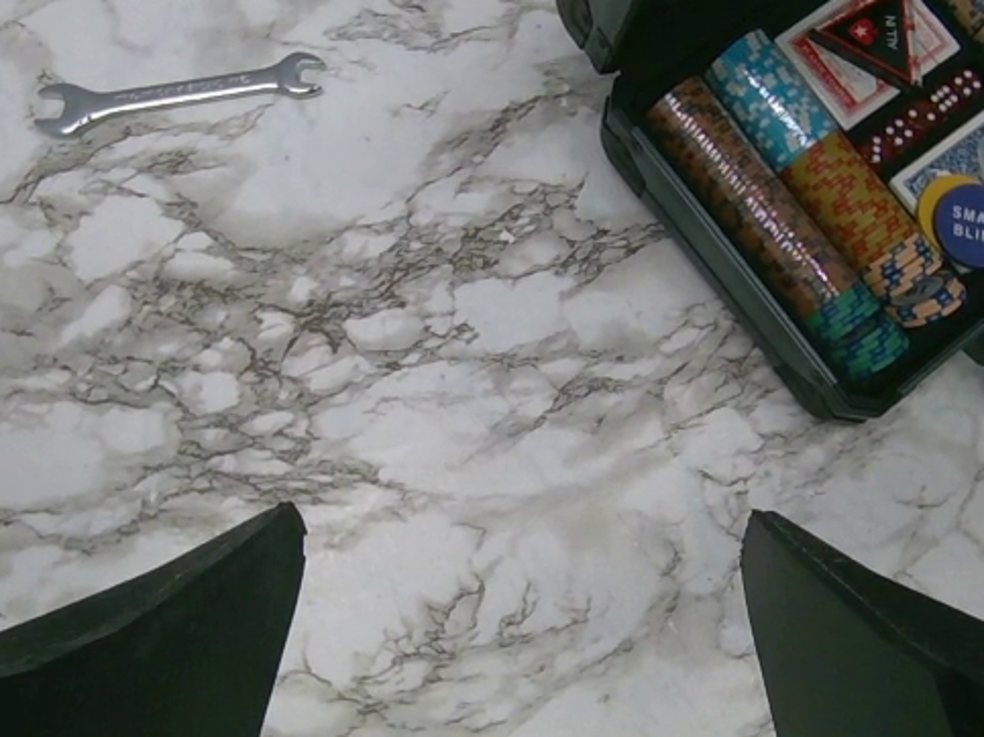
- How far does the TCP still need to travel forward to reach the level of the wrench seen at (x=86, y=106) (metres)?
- 0.322 m
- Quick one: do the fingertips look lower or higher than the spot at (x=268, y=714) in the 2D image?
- higher
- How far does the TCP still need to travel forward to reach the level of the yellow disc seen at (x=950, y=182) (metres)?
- 0.299 m
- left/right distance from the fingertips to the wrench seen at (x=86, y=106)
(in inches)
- 9.6 in left
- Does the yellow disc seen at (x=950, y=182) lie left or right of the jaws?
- right
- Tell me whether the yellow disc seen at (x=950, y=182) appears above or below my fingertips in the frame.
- above
